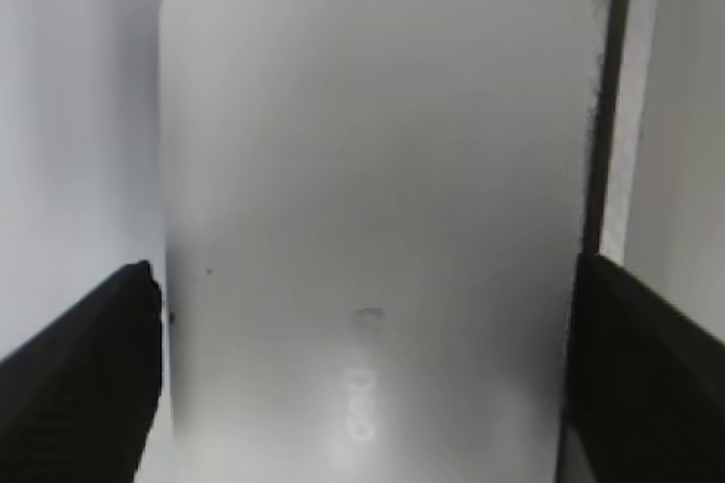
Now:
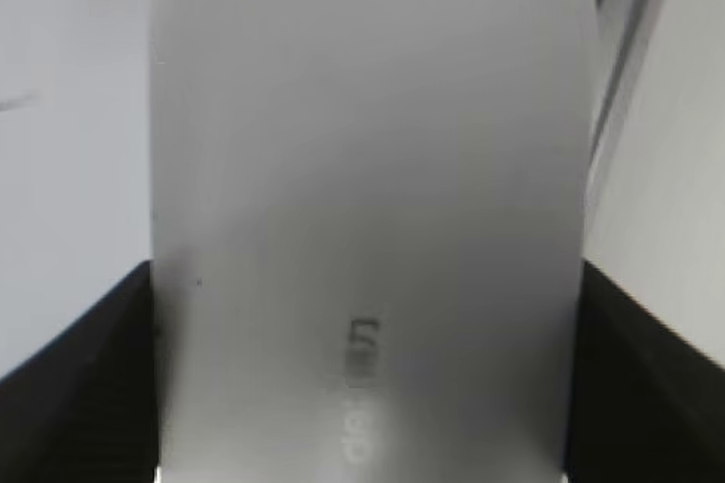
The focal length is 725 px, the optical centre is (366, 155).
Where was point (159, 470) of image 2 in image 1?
moved
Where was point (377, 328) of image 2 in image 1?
moved
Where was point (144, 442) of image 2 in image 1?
on the gripper
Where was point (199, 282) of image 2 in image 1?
moved
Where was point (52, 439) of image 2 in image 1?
on the gripper
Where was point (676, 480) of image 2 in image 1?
on the gripper
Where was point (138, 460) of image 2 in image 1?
on the gripper
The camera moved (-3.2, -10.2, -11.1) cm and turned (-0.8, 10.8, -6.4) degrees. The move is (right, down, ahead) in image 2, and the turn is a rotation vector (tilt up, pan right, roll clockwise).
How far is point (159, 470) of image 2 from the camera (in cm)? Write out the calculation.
In image 1: it moved, so can't triangulate
Estimated depth ~ 10.7 cm
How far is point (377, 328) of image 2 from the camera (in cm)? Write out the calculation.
In image 1: it moved, so can't triangulate
Estimated depth ~ 10.0 cm
